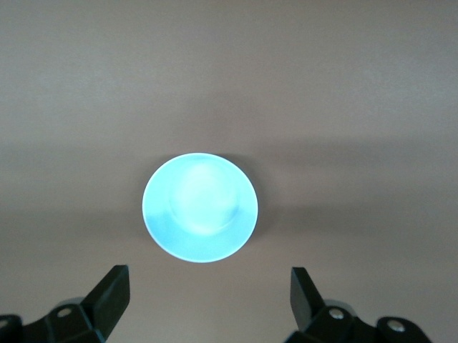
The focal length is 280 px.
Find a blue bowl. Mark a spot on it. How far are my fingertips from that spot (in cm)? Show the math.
Where the fingertips would meet: at (212, 273), depth: about 16.4 cm
Blue bowl: at (199, 205), depth: about 32.7 cm
Forward = object depth - fingertip depth = 32.7 - 16.4 = 16.3 cm
Right of the fingertips: about -2.6 cm
Down from the fingertips: about -2.1 cm
Distance = sqrt(forward^2 + right^2 + down^2) = sqrt(16.3^2 + (-2.6)^2 + (-2.1)^2) = 16.6 cm
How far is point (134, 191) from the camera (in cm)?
32.8
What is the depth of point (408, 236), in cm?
33.6
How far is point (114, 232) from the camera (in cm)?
33.9
